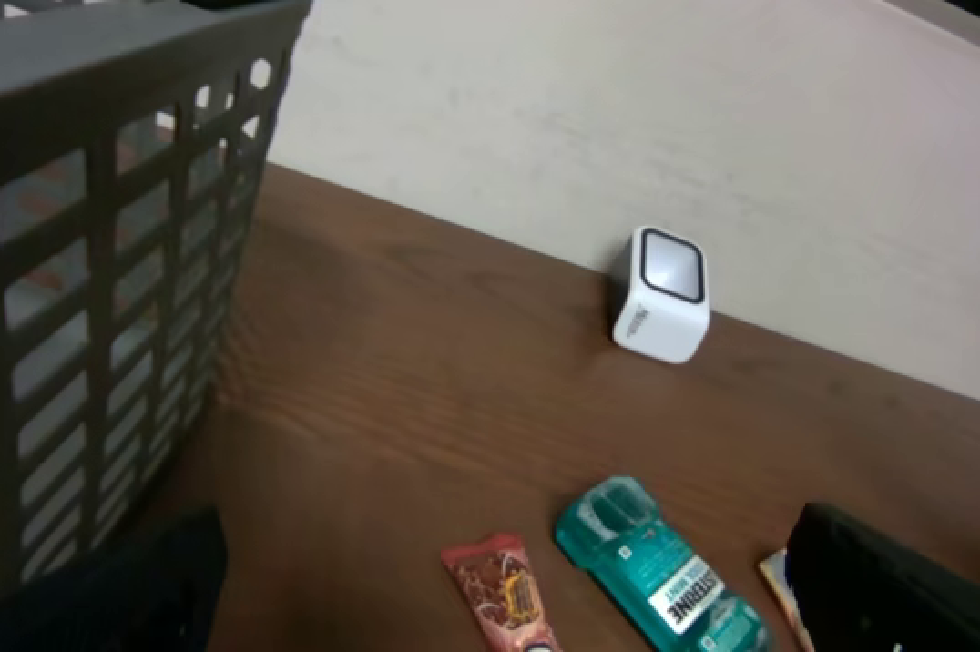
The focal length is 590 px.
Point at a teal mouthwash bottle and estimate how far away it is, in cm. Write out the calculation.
Position in the image: (618, 541)
Edges: (628, 614), (694, 554)
Span in the image = sqrt((694 - 628)^2 + (614 - 554)^2) = 89 px
Physical span: about 5.7 cm
Distance from the camera = focal length * physical span / span in the image = 590 * 5.7 / 89 = 37.8 cm
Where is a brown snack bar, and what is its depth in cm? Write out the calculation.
Position in the image: (489, 567)
Edges: (472, 611), (536, 588)
Span in the image = sqrt((536 - 472)^2 + (611 - 588)^2) = 68 px
Physical span: about 3.7 cm
Distance from the camera = focal length * physical span / span in the image = 590 * 3.7 / 68 = 32.1 cm
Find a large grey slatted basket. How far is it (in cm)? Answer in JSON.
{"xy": [95, 106], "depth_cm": 12.0}
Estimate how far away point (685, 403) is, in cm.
56.1
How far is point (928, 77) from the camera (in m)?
0.581
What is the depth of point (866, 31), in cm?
55.9
